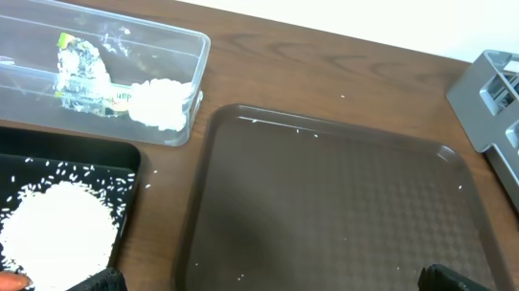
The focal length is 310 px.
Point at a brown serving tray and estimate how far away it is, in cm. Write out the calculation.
Pixel: (336, 205)
Edges: (190, 206), (503, 262)
Size in pixels = √((503 − 190)² + (262 − 206)²) = 318 px
Actual size ≈ 41.7 cm
Distance = focal length × actual size / size in pixels = 310 × 41.7 / 318 = 40.7 cm
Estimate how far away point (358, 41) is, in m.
0.673
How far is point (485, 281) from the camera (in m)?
0.391
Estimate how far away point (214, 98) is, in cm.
48.8
